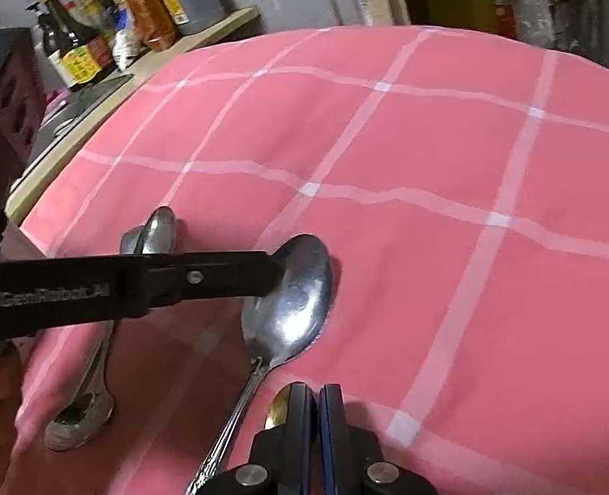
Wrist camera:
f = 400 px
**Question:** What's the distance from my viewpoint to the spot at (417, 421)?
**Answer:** 0.119 meters

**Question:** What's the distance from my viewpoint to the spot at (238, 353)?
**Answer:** 0.168 meters

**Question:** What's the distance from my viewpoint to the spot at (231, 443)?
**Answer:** 0.140 meters

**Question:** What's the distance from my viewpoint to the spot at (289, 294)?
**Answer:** 0.167 meters

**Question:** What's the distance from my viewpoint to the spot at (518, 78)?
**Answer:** 0.230 meters

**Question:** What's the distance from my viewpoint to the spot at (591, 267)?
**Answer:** 0.133 meters

